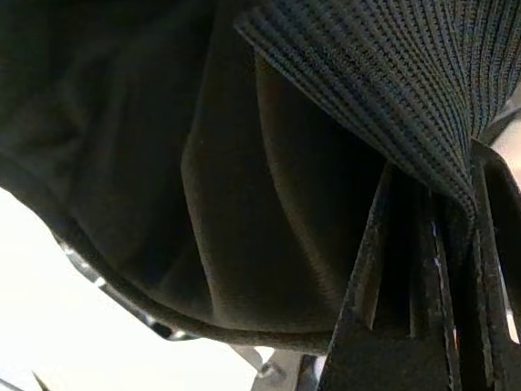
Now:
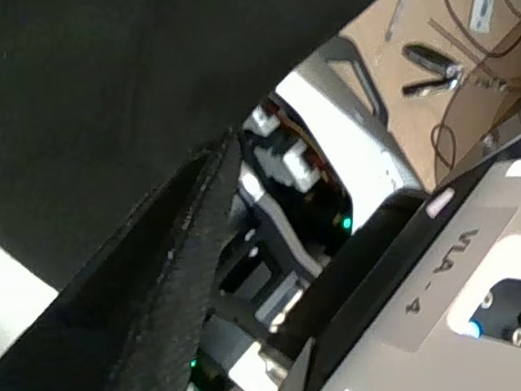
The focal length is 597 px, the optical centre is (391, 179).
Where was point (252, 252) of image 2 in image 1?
hidden
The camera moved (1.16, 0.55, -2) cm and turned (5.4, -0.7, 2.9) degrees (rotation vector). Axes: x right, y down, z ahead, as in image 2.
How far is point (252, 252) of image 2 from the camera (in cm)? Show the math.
In image 1: hidden, so can't triangulate
Depth ≈ 76.1 cm
